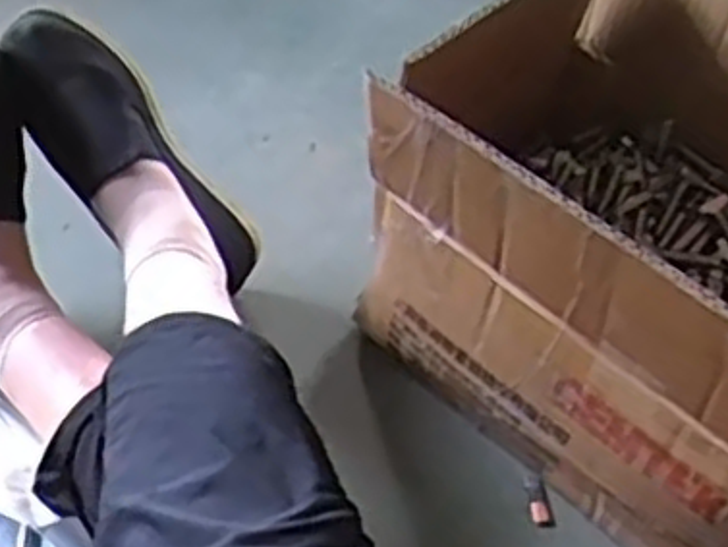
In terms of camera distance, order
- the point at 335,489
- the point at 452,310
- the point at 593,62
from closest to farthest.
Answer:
the point at 335,489 < the point at 452,310 < the point at 593,62

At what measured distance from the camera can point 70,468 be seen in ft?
2.241

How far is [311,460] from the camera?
0.567m

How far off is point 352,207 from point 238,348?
0.970ft

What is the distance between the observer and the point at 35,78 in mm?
803

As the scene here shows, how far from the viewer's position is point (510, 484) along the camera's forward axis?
79.8cm

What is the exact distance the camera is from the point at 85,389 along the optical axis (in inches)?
28.39

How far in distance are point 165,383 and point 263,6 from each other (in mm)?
595

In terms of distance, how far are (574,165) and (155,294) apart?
0.313 metres

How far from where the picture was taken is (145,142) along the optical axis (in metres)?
0.803

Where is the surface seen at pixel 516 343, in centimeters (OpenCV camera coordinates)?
(9.7, 4.5, 71.7)

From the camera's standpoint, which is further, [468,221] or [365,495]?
[365,495]

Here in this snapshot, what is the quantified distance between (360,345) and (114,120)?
0.242m

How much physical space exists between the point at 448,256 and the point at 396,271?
6.1 cm

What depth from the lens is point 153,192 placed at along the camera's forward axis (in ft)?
2.531

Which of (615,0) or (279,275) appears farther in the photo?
(279,275)

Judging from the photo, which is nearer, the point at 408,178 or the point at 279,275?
the point at 408,178

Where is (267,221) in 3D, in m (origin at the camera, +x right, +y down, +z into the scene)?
(-0.083, -0.044, 0.973)

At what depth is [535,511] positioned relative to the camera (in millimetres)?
781

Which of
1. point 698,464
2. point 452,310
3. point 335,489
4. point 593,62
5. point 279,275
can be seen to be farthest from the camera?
point 279,275

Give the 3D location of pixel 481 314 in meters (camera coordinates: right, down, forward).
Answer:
(0.076, 0.026, 0.728)

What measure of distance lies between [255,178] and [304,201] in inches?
2.30

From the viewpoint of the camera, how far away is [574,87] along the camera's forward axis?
0.868 m
